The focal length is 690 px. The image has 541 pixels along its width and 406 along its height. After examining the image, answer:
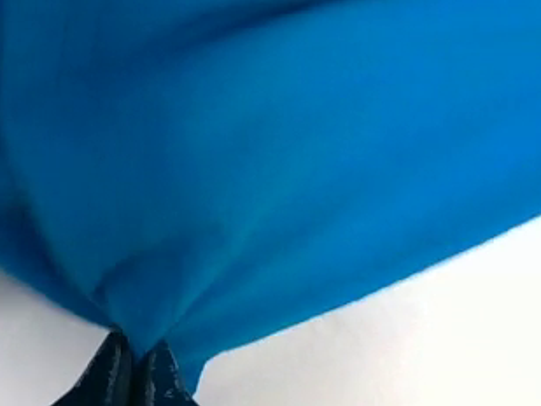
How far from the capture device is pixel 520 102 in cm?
20.4

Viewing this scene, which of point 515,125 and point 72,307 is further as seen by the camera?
point 515,125

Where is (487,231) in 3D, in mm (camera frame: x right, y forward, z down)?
(65, 218, 9)

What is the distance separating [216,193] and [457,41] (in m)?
0.075

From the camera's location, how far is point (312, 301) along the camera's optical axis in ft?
0.653

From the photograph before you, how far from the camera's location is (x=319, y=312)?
0.672ft

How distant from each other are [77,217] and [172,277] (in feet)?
0.091

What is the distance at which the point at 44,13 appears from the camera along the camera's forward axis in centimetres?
14.5

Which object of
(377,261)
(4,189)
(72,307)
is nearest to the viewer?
(4,189)

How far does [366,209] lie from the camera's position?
0.192 metres

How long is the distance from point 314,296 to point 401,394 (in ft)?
0.208

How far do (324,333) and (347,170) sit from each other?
0.056 m

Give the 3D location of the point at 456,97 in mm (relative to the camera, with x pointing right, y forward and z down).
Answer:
(48, 194, -28)

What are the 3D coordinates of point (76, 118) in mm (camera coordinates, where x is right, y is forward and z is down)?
(-45, 155, -19)

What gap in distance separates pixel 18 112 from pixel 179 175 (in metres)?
0.040

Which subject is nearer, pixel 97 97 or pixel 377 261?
pixel 97 97

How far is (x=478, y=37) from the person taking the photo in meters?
0.193

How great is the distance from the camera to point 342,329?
21.6 centimetres

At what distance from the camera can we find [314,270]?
192mm

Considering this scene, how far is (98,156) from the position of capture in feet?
0.517

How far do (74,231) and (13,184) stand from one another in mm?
18

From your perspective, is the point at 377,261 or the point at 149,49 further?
the point at 377,261

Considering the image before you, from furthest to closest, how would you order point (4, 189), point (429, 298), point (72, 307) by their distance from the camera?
point (429, 298) > point (72, 307) > point (4, 189)
